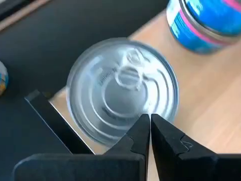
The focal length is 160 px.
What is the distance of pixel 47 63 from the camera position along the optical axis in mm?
306

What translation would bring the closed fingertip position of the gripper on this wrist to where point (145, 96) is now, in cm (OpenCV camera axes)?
(0.0, -1.5, 2.0)

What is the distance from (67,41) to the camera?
0.31 meters

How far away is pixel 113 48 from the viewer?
0.13 m

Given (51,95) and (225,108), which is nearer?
(225,108)

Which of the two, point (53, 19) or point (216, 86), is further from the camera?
point (53, 19)

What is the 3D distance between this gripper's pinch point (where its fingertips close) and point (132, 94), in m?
0.03

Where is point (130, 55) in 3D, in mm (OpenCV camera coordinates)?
(8, -27, 129)

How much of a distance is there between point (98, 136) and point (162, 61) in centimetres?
7.7

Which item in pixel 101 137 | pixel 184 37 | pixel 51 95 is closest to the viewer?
pixel 101 137

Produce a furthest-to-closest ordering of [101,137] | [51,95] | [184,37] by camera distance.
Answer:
[51,95]
[184,37]
[101,137]

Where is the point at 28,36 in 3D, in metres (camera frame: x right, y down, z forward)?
(-0.169, -0.100, 0.313)

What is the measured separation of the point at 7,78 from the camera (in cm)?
29.4

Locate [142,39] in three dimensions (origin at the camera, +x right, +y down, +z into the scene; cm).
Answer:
(2.4, -5.3, 17.0)

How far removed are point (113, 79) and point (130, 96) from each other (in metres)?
0.02

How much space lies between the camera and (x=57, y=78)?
0.30 metres

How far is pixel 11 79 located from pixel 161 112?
284 mm

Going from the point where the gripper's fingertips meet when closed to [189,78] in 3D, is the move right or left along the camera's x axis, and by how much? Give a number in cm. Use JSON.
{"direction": "right", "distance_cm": 5.4}

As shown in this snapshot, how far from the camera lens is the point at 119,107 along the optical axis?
128 mm

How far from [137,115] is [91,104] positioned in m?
0.04

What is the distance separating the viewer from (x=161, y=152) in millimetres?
77

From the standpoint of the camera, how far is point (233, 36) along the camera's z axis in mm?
129

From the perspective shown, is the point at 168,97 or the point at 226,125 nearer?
the point at 168,97

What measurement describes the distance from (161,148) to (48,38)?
307 mm

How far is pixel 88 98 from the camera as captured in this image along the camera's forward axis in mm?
130

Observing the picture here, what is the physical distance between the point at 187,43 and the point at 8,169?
12.88 inches

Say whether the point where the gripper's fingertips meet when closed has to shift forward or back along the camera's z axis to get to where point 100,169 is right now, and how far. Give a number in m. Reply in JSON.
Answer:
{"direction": "back", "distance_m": 0.073}
